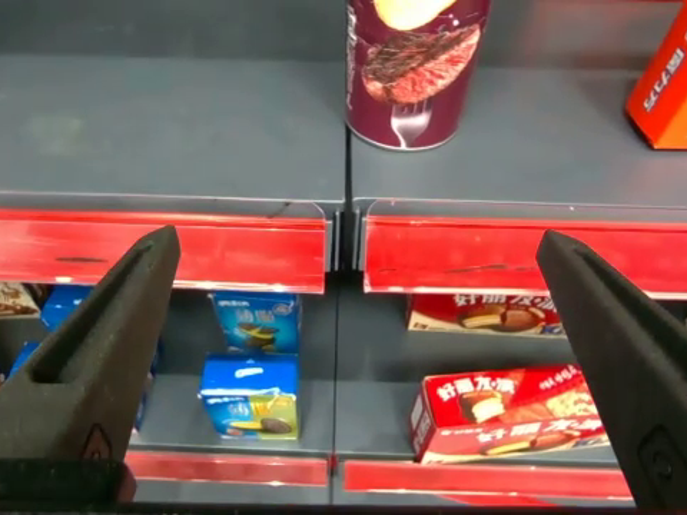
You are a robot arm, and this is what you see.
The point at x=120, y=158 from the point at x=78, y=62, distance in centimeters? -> approx. 11.4 cm
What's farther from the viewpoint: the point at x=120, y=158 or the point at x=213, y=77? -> the point at x=213, y=77
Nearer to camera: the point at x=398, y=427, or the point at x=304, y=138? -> the point at x=304, y=138
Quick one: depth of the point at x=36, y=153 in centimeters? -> approx. 25.3 cm
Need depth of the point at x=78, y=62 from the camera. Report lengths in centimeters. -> approx. 31.0 cm
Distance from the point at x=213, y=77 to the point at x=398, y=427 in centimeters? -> approx. 42.3 cm
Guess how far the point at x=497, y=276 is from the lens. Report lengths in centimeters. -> approx. 24.2 cm
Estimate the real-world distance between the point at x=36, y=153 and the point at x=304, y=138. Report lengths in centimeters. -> approx. 14.9 cm
